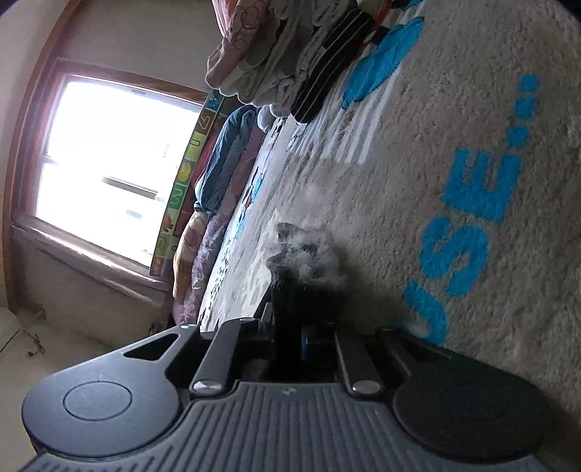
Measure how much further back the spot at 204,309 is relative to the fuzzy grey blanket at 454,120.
roughly 39.7 in

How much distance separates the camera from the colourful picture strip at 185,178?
roughly 61.3 in

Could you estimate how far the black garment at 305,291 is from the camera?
roughly 4.3 in

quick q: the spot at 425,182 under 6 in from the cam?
yes

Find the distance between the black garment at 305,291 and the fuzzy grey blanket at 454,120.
roughly 3.8 in

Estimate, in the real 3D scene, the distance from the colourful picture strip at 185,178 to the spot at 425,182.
roughly 65.3 in

